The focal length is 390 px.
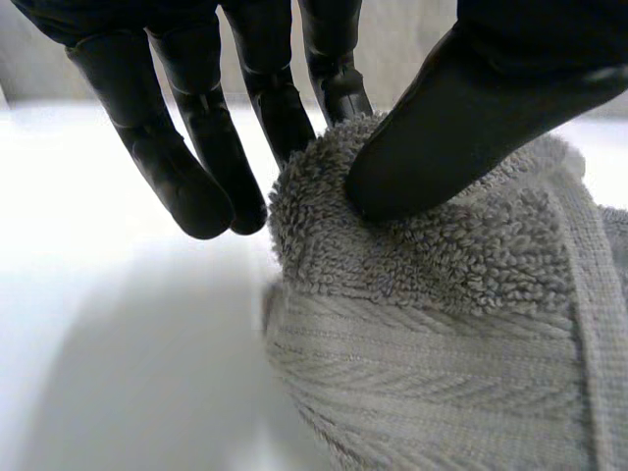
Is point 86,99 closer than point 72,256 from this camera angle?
No

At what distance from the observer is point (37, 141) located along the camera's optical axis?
0.402 metres

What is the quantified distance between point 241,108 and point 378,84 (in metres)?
0.215

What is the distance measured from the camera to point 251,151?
445mm

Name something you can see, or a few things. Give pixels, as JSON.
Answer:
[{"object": "terry cloth", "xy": [442, 325]}]

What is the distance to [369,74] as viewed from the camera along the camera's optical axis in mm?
590

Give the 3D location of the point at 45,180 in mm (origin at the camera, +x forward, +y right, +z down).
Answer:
(322, -227, -50)

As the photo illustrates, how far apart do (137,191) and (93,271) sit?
109 millimetres

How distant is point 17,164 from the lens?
345 millimetres

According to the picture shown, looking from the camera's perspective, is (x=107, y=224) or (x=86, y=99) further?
(x=86, y=99)

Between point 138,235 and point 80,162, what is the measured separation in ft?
0.507

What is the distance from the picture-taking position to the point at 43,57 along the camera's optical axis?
51.0 cm

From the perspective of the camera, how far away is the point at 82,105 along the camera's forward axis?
527mm

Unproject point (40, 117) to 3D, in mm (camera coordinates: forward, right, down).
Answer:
(476, -342, -152)

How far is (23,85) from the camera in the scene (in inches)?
20.58

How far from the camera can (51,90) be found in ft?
1.746

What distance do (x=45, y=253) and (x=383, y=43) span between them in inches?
20.50
